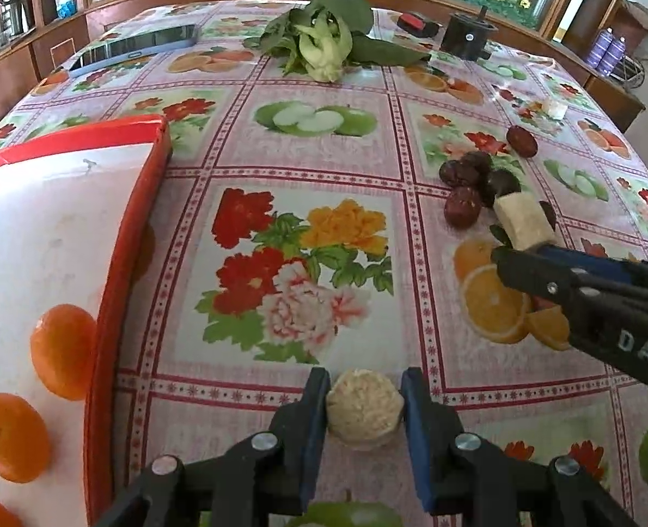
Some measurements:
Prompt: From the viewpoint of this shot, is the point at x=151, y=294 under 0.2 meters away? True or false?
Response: True.

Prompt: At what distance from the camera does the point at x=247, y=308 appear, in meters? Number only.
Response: 0.140

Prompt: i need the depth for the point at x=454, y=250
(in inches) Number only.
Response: 6.7

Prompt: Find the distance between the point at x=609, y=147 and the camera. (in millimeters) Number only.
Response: 290

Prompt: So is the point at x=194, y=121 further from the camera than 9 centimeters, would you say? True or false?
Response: True.

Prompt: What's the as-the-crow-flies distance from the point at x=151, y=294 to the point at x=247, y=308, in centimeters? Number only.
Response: 4.7

